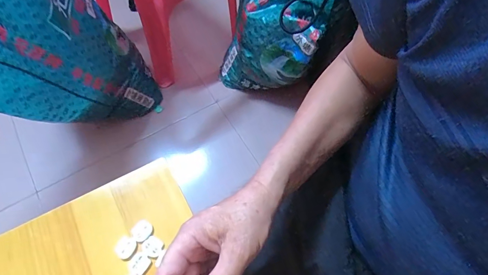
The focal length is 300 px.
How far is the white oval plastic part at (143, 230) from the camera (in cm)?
34.1
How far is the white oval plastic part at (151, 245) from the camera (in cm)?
33.3
